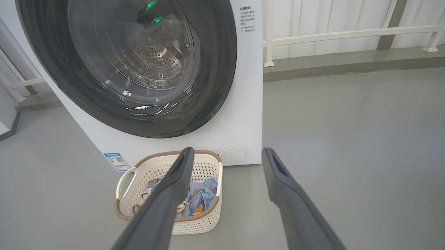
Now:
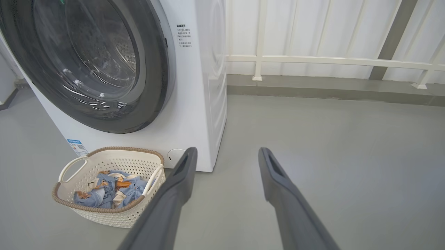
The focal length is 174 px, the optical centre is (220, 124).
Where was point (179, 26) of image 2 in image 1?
[243, 9]
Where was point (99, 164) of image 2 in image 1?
[147, 173]
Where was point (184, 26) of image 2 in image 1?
[248, 8]
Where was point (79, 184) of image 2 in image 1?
[134, 197]
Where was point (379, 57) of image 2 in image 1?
[389, 25]
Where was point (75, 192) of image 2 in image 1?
[134, 206]
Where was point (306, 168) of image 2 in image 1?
[351, 143]
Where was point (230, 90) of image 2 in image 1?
hidden
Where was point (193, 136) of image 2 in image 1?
[246, 128]
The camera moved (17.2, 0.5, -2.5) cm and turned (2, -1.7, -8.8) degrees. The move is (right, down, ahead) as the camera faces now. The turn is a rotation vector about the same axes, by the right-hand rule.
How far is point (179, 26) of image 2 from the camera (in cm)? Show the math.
Same point in image 1: (243, 9)
Lens distortion: small
With the camera's turn undone = (243, 9) rotated by (-2, 1.7, 8.8) degrees = (264, 22)
Parallax in x = 264 - 179 = 85 px
Pixels from centre = 264 - 220 = 44 px
Depth = (focal length * move right - pixels from centre * move ahead) / parallax = (174 * 17.2 - 44 * (-2.5)) / 85 = (2992.8 - (-110)) / 85 = 3102.8 / 85 = 36.5 cm
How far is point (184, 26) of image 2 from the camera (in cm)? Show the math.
Same point in image 1: (248, 8)
Lens distortion: small
With the camera's turn undone = (248, 8) rotated by (-2, 1.7, 8.8) degrees = (269, 22)
Parallax in x = 269 - 184 = 85 px
Pixels from centre = 269 - 220 = 49 px
Depth = (focal length * move right - pixels from centre * move ahead) / parallax = (174 * 17.2 - 49 * (-2.5)) / 85 = (2992.8 - (-122.5)) / 85 = 3115.3 / 85 = 36.7 cm
